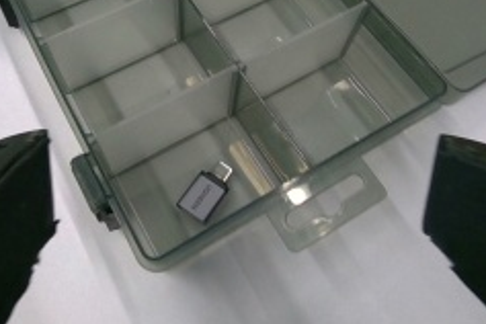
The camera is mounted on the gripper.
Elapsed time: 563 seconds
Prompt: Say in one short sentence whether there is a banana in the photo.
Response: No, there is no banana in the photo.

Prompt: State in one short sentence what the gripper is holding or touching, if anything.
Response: The gripper does not appear to be holding anything.

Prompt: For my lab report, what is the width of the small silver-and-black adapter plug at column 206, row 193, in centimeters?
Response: 1.4

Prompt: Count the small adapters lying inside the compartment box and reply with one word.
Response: One

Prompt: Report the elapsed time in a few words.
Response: 563 seconds

